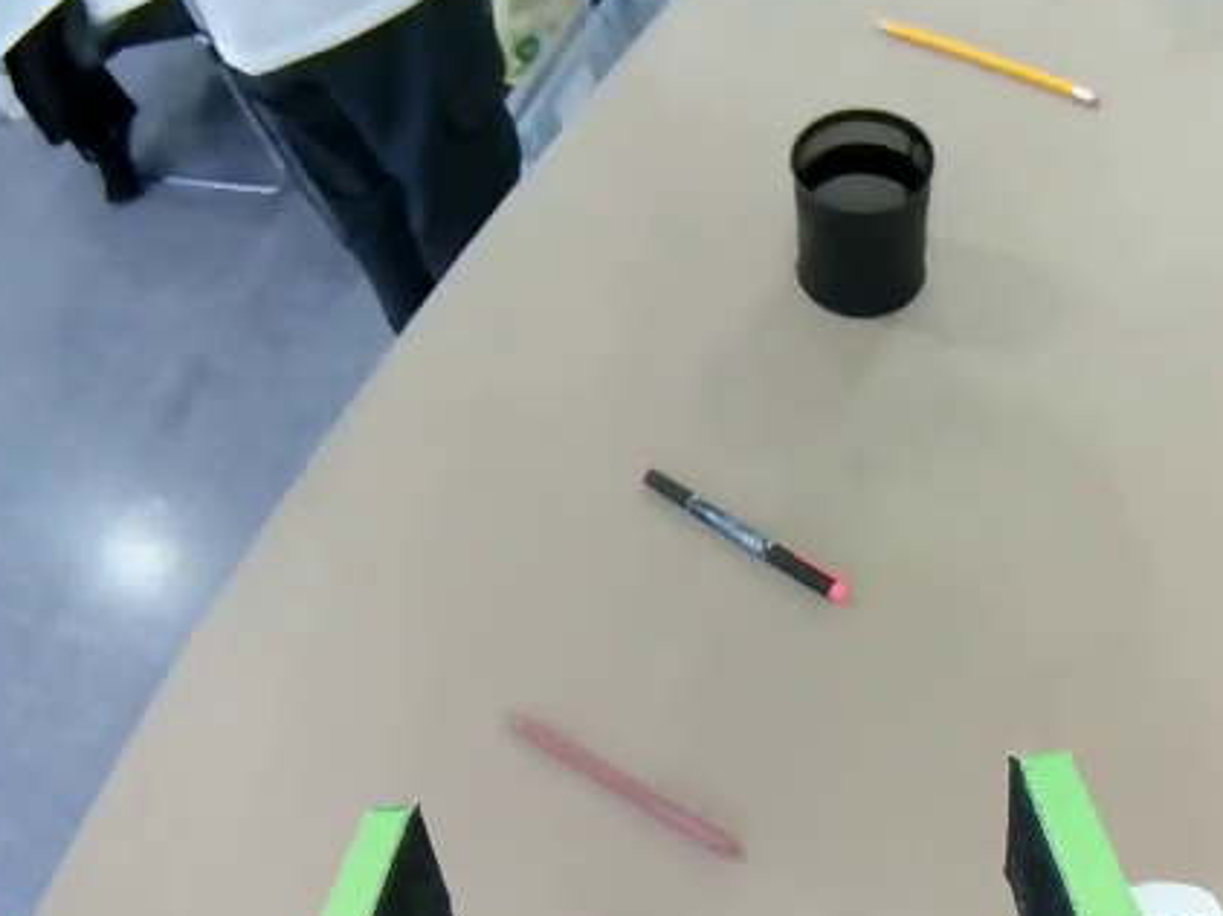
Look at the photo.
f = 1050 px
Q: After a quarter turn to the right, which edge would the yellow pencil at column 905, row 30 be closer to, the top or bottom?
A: bottom
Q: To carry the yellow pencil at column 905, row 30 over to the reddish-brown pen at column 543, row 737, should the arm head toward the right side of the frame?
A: no
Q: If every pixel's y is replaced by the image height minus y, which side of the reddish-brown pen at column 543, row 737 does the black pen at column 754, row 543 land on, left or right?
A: right
